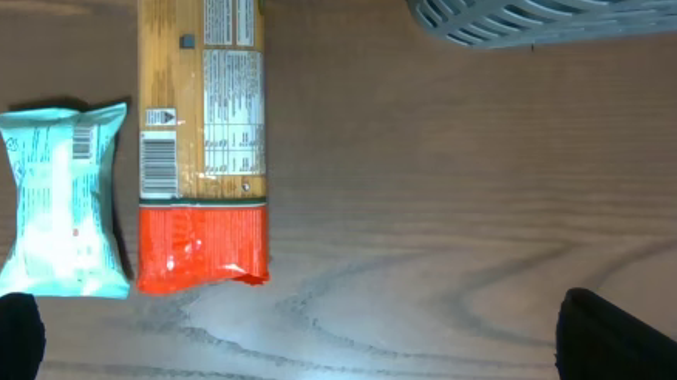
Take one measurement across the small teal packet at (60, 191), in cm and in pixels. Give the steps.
Real size ≈ 12.2 cm
Endpoints: (60, 109), (62, 296)
Apparent size = √((62 - 60)² + (296 - 109)²) = 187 px
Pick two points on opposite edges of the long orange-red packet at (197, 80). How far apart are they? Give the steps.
Real size ≈ 8.1 cm
Endpoints: (139, 80), (263, 80)
Apparent size = 263 - 139 = 124 px
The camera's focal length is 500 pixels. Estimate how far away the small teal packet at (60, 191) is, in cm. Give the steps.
Distance from the camera = focal length × real size / apparent size = 500 × 12.2 / 187 = 32.6 cm
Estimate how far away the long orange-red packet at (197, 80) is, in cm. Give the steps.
Distance from the camera = focal length × real size / apparent size = 500 × 8.1 / 124 = 32.7 cm
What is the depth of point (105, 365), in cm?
35.0
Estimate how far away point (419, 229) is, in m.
0.357
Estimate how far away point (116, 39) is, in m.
0.353
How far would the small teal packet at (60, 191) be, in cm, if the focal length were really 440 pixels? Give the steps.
Distance from the camera = focal length × real size / apparent size = 440 × 12.2 / 187 = 28.7 cm
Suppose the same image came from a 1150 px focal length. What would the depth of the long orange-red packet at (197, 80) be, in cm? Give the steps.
Distance from the camera = focal length × real size / apparent size = 1150 × 8.1 / 124 = 75.1 cm
